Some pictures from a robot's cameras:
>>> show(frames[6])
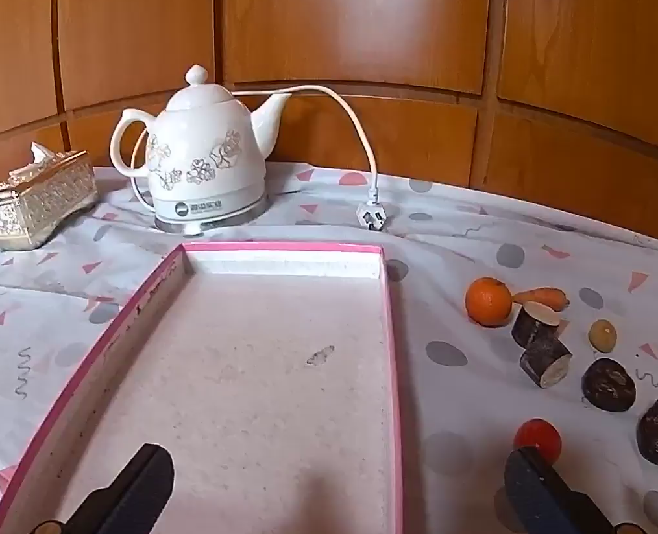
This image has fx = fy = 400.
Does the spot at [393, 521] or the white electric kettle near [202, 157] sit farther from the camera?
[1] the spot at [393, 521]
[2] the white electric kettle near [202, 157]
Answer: 2
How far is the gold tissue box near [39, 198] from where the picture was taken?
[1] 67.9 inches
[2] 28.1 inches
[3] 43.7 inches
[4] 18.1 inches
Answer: 4
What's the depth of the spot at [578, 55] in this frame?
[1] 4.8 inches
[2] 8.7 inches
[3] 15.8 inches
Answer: 3
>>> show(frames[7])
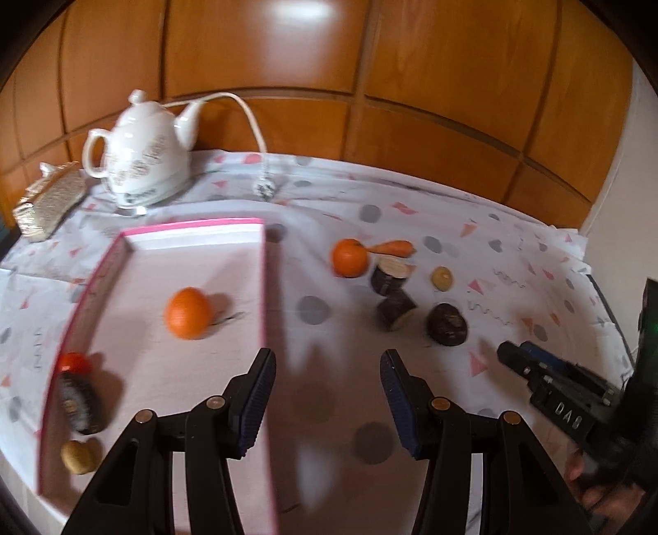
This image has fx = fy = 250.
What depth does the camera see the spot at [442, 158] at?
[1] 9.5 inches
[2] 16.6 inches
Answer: 2
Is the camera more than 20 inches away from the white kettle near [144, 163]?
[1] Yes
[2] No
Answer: 2
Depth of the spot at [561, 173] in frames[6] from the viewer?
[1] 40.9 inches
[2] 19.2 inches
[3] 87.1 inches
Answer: 2
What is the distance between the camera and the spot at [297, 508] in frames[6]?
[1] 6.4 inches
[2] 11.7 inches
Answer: 1
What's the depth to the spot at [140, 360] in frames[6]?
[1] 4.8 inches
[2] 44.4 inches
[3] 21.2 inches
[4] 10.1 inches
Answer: 4
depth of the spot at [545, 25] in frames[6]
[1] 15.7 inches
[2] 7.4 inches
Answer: 1
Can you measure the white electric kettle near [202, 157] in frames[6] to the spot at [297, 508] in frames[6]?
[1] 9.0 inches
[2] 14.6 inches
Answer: 2
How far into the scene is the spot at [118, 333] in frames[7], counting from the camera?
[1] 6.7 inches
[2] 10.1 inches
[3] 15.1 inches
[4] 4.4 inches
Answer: 1
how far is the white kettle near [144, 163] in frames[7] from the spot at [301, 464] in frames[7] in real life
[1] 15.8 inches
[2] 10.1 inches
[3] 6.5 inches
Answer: 1
